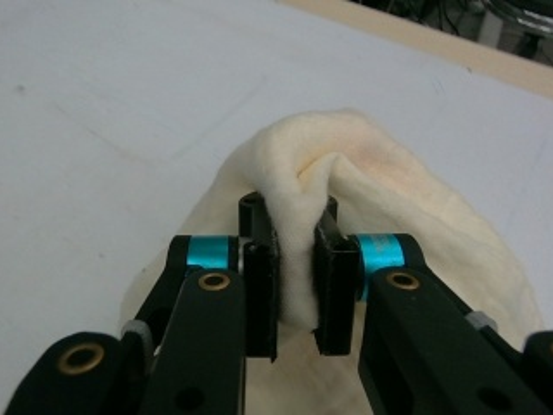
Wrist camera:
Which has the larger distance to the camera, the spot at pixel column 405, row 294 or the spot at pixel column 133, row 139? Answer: the spot at pixel column 133, row 139
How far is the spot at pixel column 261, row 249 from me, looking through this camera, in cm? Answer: 8.3 cm
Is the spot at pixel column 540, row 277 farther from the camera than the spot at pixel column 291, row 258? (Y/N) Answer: Y
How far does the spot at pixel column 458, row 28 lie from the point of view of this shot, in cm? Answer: 153.2 cm
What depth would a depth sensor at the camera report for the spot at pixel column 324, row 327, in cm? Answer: 8.4 cm
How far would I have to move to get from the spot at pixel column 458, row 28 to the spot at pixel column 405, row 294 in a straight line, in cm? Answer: 177.1 cm
